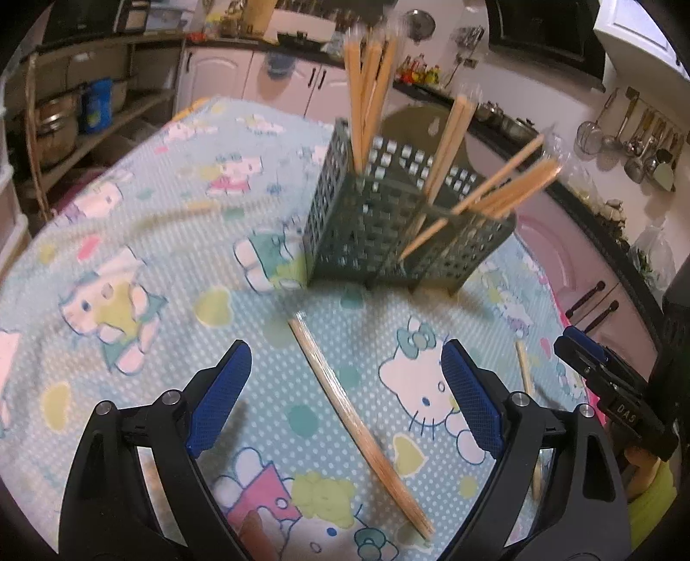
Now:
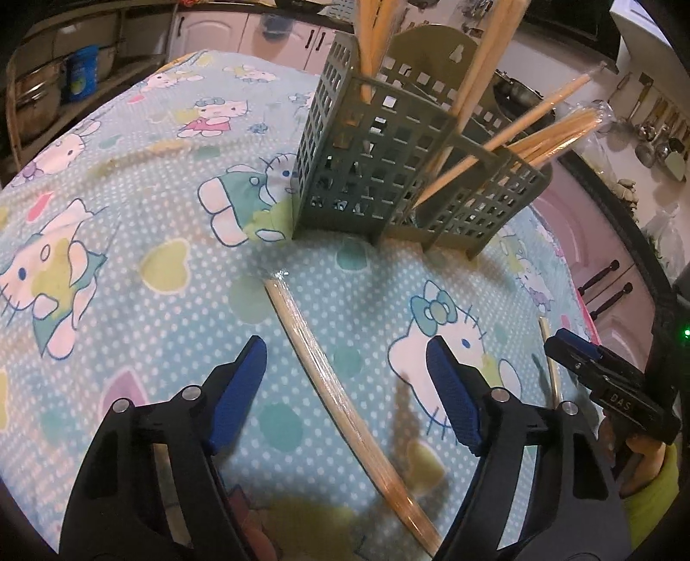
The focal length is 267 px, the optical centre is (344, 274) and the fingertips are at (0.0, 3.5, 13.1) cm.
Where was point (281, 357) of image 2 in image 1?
[302, 373]
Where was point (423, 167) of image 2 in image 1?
[404, 231]
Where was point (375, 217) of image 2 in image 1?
[369, 270]
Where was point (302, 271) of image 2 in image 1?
[315, 311]
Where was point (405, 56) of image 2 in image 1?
[391, 134]
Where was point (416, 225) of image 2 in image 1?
[403, 271]
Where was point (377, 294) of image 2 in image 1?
[370, 328]
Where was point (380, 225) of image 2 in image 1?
[373, 276]
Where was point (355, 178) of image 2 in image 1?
[353, 243]
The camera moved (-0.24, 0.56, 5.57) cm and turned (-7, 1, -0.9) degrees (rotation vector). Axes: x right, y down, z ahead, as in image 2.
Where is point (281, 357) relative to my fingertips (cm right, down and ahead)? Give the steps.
Match in image 1: (302, 373)
Lens distortion: too large to triangulate
Depth by eye ≈ 11.6 cm
Right of the camera ≈ -2.9 cm
Down from the camera ≈ 3.8 cm
Offset = (right, down, depth) - fingertips = (-2.9, 3.8, 11.6) - (0.0, 3.5, 13.1) = (-2.9, 0.3, -1.5) cm
Between the fingers? maybe
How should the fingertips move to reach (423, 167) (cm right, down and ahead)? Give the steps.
Match in image 1: (404, 231)
Lens distortion: too large to triangulate
Depth by eye ≈ 13.9 cm
Right of the camera ≈ 4.5 cm
Down from the camera ≈ -6.2 cm
Offset = (right, down, depth) - fingertips = (4.5, -6.2, 13.9) - (0.0, 3.5, 13.1) = (4.5, -9.7, 0.8) cm
Between the fingers? no
